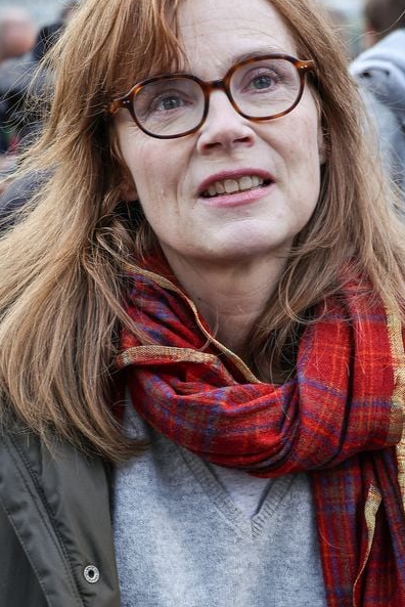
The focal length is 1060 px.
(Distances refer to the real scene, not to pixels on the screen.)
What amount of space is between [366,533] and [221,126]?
2.48ft

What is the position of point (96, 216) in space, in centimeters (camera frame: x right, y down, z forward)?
(-21, -17, 211)

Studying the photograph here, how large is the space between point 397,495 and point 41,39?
154 cm

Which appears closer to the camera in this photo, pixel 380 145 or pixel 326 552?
pixel 326 552

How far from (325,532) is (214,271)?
0.52m

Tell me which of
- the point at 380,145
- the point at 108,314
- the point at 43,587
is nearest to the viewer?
the point at 43,587

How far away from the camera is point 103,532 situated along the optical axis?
1.76m

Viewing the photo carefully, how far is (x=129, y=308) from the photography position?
6.59 ft

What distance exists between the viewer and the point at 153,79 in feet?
6.15

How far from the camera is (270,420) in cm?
183

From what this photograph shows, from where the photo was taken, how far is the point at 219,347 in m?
1.96

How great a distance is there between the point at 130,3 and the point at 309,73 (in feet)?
1.19

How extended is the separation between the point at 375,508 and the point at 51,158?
3.07 ft

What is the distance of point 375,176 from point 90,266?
0.62m

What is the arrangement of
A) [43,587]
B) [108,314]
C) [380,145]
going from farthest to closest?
[380,145] → [108,314] → [43,587]

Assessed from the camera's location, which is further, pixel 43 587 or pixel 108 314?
pixel 108 314

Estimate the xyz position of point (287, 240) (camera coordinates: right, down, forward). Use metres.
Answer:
(0.16, -0.12, 2.01)

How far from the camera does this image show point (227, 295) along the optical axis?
2035 mm

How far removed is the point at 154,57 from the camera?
187 cm

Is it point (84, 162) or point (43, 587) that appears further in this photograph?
point (84, 162)

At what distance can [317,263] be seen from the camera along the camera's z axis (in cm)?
207

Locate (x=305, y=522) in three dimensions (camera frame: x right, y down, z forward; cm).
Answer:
(19, 40, 190)

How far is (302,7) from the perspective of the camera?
200cm
